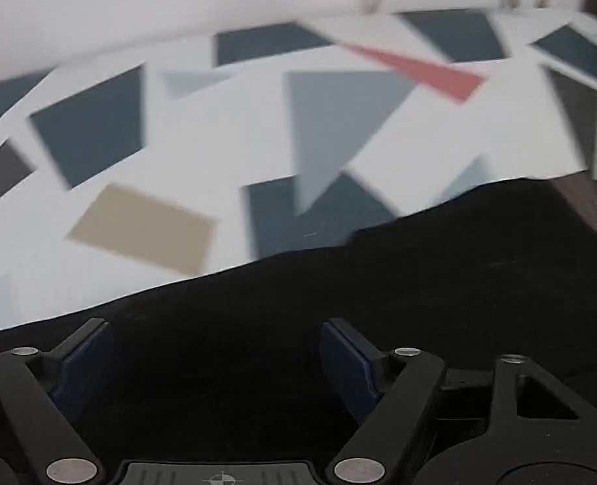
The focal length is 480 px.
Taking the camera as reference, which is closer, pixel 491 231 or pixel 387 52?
pixel 491 231

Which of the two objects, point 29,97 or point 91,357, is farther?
point 29,97

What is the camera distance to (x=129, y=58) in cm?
40.8

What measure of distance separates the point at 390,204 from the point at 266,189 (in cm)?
7.0

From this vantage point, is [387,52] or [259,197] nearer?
[259,197]

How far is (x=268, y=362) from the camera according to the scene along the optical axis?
17.0 cm

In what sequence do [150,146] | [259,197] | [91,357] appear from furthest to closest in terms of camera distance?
[150,146] > [259,197] > [91,357]

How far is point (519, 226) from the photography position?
0.793ft

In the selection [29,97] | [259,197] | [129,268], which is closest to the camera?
[129,268]

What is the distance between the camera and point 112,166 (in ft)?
0.981

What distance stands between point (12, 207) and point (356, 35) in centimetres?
32.2

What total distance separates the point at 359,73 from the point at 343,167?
0.118 meters

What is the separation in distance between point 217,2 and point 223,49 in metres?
0.060

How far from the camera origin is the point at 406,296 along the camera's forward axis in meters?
0.215

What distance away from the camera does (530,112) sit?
32.6 centimetres

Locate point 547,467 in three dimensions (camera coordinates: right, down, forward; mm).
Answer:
(37, 32, 58)

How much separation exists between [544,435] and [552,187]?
0.239 metres

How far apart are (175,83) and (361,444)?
0.355 meters

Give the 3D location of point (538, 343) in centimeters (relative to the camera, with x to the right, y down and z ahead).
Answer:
(10.5, 4.5, 19.2)

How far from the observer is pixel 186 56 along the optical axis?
40.1cm

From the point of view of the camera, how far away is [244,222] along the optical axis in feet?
0.852

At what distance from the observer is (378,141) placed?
0.306 metres

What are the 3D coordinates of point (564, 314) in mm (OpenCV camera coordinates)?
(127, 35, 206)
